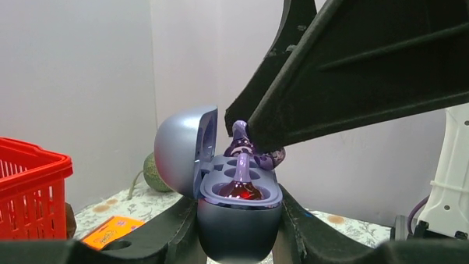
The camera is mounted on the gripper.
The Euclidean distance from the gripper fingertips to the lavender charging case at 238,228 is six centimetres.
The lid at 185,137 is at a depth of nine centimetres.
